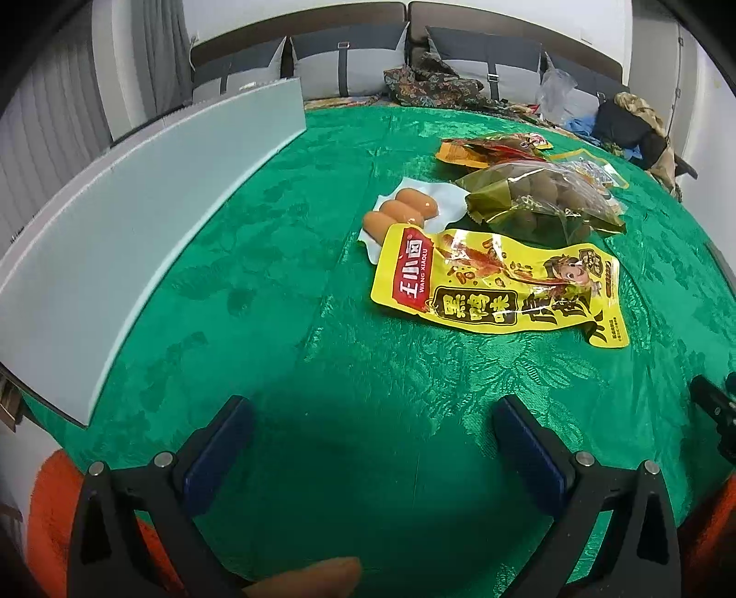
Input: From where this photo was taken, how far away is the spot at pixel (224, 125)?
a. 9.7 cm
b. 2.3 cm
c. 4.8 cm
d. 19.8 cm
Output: d.
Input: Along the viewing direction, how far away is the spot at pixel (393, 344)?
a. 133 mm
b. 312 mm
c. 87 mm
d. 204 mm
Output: a.
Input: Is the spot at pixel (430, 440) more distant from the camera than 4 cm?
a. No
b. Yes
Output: b.
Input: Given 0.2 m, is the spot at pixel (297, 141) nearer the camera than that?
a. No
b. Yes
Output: a.
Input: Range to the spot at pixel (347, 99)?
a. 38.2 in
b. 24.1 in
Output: a.
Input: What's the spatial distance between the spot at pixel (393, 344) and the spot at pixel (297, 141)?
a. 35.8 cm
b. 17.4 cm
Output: a.
